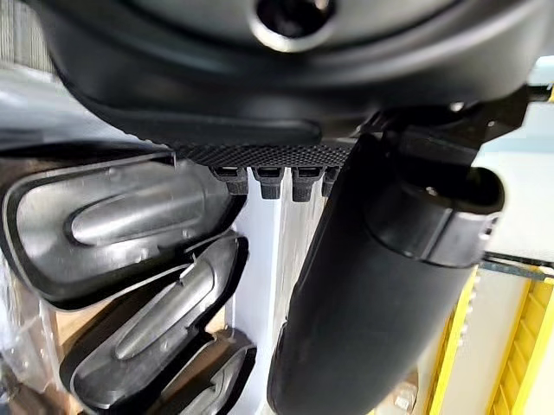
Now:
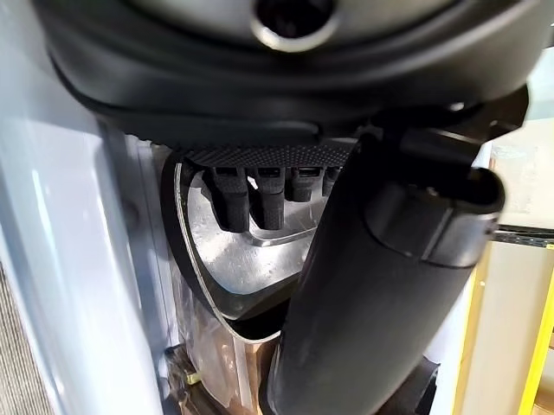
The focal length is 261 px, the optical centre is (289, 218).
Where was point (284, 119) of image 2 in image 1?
on the gripper
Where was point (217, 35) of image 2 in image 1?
on the gripper
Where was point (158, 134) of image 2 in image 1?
on the gripper
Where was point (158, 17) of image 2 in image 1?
on the gripper
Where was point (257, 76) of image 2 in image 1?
on the gripper
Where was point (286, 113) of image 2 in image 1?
on the gripper
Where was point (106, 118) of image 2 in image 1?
on the gripper
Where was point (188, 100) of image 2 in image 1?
on the gripper
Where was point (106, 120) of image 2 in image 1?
on the gripper
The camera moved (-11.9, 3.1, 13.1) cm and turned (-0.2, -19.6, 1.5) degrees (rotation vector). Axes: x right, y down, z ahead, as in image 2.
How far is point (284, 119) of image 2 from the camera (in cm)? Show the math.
Match in image 1: it moves with the camera, so can't triangulate
Depth ≈ 5.9 cm
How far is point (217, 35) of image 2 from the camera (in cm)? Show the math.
Match in image 1: it moves with the camera, so can't triangulate
Depth ≈ 4.4 cm
